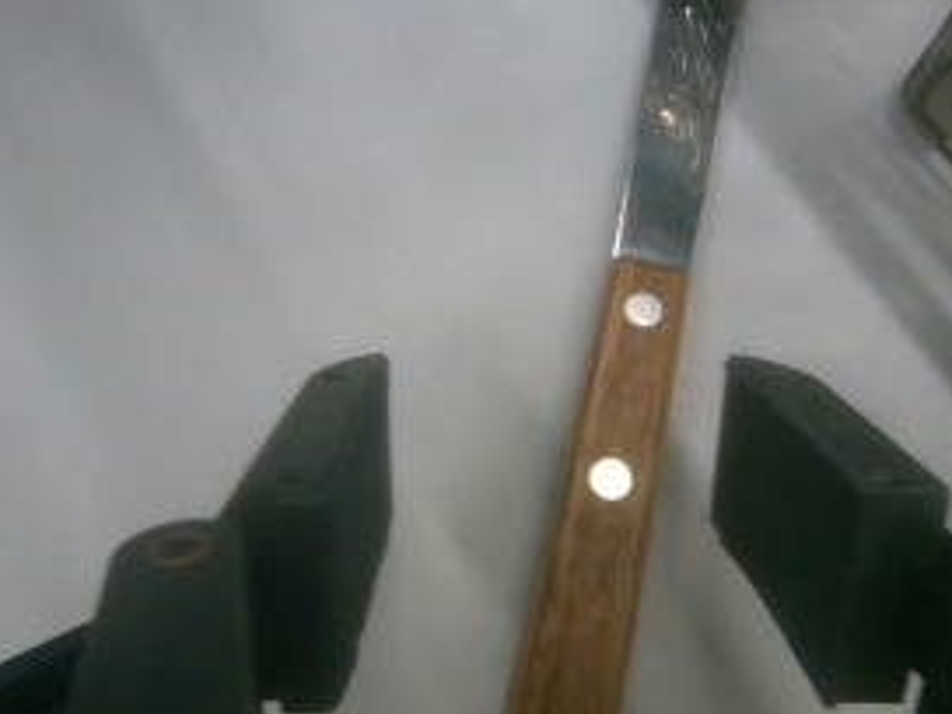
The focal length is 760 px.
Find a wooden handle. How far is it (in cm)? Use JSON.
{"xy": [561, 712], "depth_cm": 10.2}
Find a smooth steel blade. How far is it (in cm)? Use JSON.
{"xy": [701, 1], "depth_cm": 14.6}
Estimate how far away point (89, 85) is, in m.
0.150
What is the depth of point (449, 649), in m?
0.117
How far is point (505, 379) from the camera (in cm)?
12.8
